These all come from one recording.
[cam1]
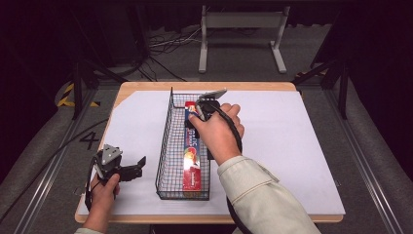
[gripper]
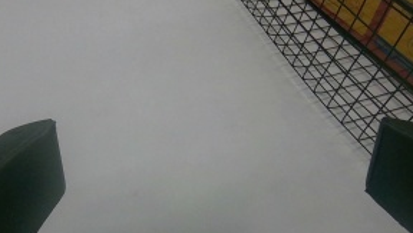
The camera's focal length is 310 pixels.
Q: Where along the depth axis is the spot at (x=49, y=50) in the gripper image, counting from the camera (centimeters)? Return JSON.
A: {"estimate_cm": 22.5}
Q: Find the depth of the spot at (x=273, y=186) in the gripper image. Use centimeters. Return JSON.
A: {"estimate_cm": 15.8}
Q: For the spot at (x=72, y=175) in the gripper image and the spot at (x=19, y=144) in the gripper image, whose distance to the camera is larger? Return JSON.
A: {"estimate": "spot at (x=72, y=175) in the gripper image"}
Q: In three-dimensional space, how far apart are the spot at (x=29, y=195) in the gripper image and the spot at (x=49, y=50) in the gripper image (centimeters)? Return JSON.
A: {"estimate_cm": 18.2}
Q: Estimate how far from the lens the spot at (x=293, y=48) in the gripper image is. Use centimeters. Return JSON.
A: {"estimate_cm": 24.3}
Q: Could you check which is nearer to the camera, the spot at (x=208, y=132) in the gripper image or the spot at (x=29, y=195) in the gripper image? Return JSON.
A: {"estimate": "spot at (x=29, y=195) in the gripper image"}
